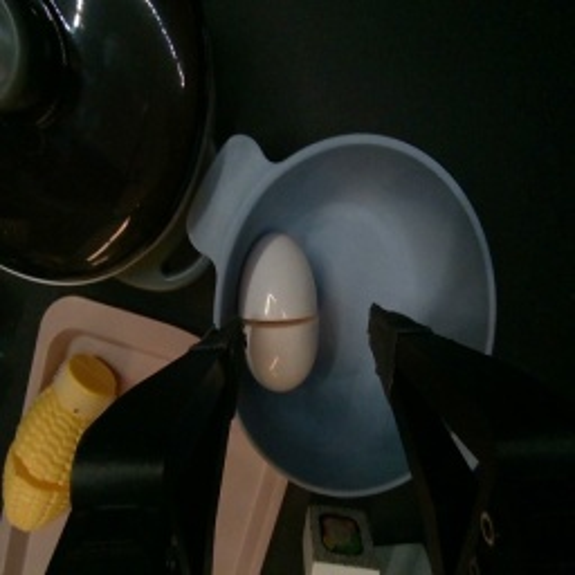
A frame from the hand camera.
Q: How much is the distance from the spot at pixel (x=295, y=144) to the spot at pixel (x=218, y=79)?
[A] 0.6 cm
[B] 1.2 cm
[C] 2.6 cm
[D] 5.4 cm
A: D
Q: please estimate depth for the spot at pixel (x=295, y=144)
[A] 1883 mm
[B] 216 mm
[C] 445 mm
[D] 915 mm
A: B
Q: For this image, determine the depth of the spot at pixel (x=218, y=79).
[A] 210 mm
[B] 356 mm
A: A
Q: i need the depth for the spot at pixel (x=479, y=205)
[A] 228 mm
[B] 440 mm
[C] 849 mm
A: A
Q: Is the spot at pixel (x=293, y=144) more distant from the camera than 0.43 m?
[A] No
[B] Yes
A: A
